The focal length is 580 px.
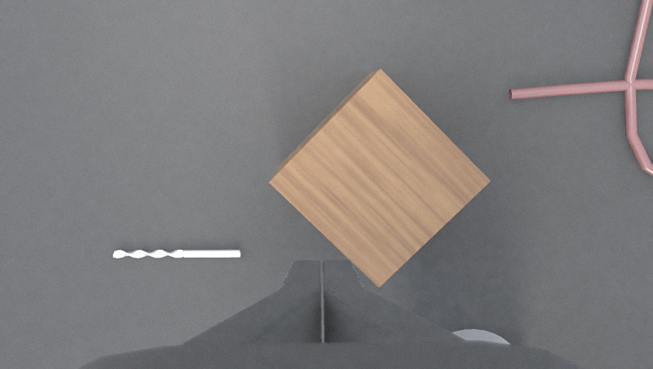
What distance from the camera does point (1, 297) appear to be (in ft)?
0.90

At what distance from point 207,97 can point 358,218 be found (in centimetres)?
9.5

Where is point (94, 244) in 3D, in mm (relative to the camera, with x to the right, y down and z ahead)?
(-107, 28, 269)

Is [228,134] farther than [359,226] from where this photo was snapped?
Yes

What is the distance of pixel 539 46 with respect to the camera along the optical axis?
9.98 inches

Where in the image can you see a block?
(378, 177)

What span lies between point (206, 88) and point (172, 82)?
0.01m

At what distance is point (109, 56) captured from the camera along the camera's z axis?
0.26m

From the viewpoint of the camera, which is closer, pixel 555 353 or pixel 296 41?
pixel 296 41

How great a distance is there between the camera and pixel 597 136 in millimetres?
260

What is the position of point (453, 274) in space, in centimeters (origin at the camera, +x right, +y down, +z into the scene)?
(5.9, 4.2, 27.0)

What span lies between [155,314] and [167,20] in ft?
0.44

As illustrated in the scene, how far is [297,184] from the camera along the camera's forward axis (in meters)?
0.21

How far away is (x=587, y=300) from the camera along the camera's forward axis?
27.2 centimetres

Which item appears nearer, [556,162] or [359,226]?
[359,226]

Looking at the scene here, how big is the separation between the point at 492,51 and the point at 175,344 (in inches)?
7.80

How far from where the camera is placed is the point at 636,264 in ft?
0.88

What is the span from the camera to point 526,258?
26.9cm
